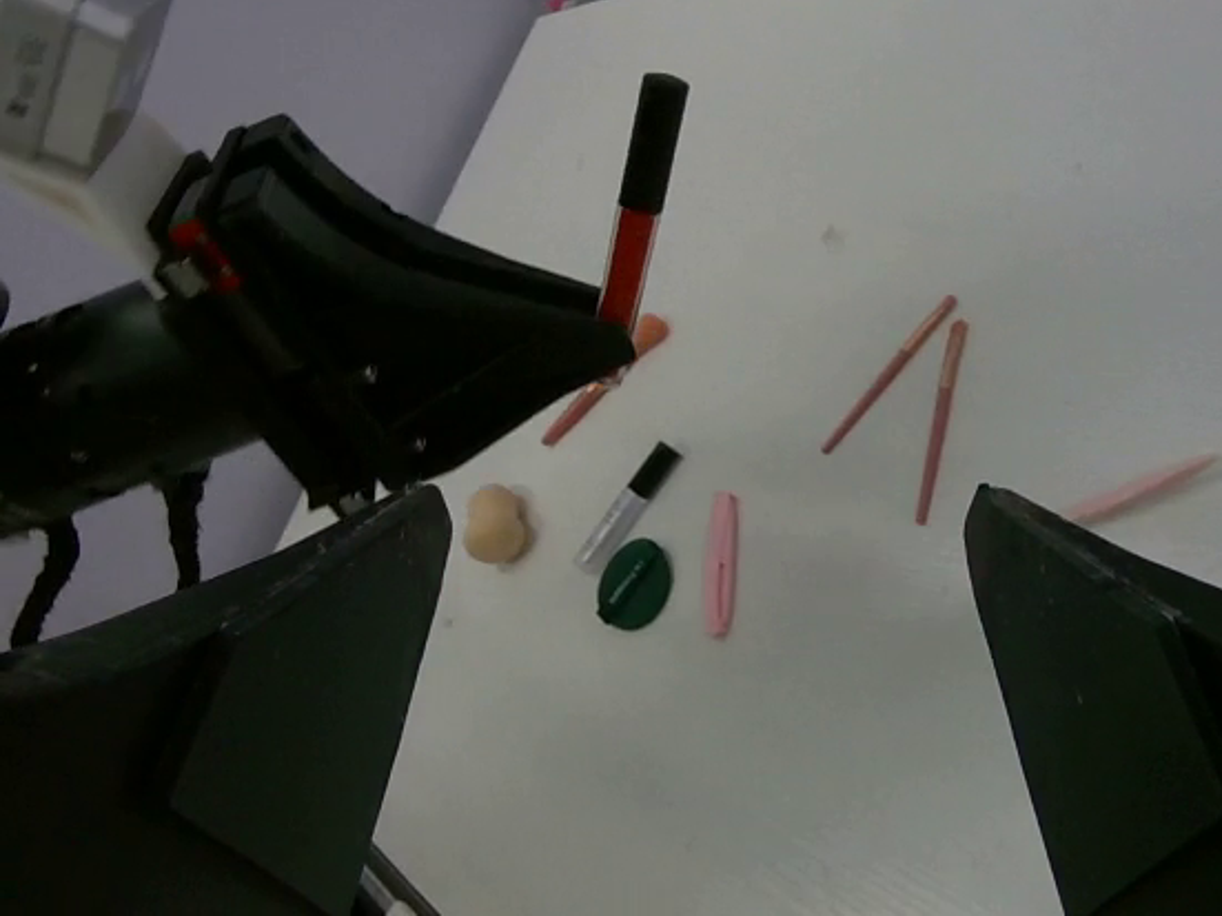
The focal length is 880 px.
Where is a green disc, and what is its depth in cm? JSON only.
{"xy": [633, 593], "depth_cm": 48.6}
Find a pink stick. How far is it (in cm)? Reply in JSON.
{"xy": [1136, 493], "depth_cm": 35.1}
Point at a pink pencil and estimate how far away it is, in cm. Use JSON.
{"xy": [939, 316], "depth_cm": 44.5}
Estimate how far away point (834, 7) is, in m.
0.609
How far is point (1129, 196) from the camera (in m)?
0.409
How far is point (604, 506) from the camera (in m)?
0.539
